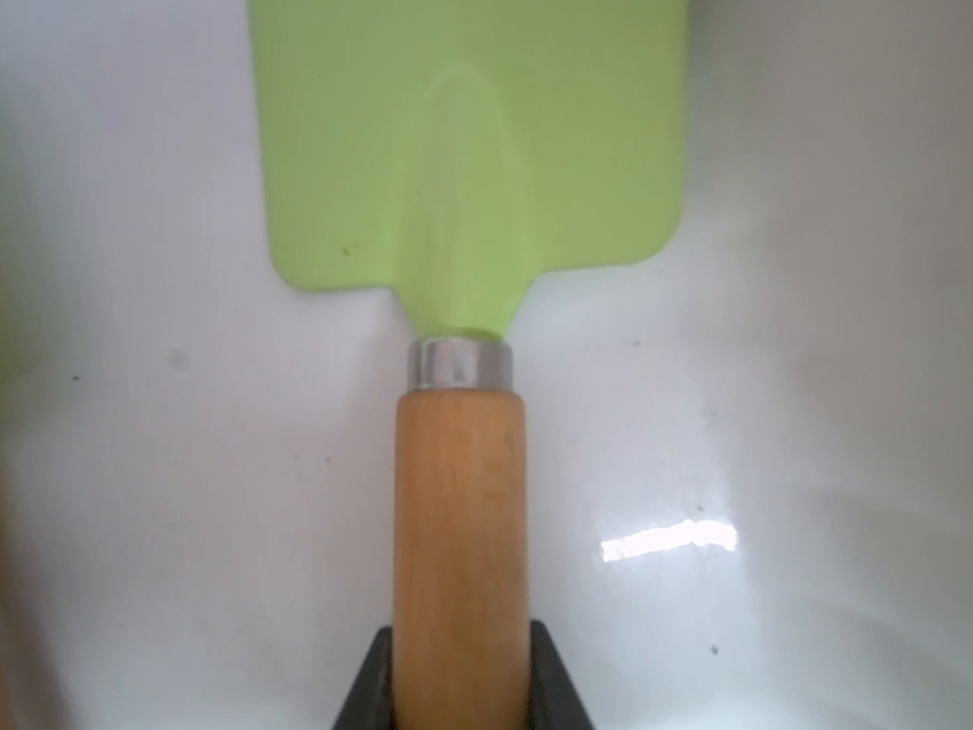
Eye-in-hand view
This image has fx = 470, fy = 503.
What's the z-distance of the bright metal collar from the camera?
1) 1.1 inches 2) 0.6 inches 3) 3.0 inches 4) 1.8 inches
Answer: 3
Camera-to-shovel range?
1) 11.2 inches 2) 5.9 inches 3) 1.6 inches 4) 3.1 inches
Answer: 4
